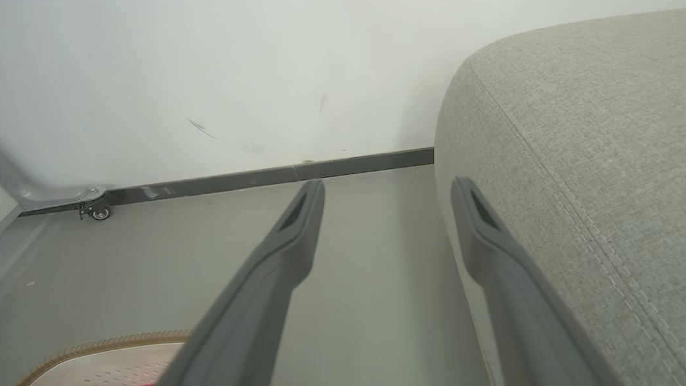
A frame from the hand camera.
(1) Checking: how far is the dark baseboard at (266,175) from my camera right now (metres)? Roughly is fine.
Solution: 0.80m
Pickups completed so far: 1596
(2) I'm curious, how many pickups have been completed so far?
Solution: So far, 1596 pickups have been completed.
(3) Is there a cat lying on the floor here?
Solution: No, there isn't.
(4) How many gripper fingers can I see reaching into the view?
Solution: Two
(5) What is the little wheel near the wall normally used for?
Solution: Rolling something along the floor
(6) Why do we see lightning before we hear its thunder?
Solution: Light travels much faster than sound, so the flash reaches us first.
